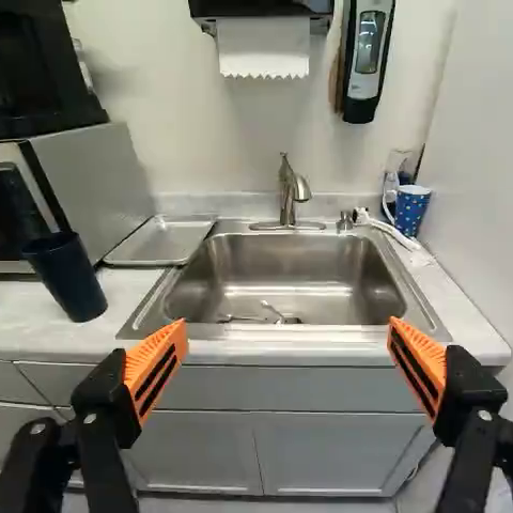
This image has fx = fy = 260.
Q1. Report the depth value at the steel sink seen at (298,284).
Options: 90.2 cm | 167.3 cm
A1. 90.2 cm

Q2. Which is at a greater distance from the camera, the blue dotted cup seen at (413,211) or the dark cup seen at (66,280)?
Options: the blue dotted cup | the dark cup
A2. the blue dotted cup

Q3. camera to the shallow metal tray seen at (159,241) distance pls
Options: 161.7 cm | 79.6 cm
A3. 79.6 cm

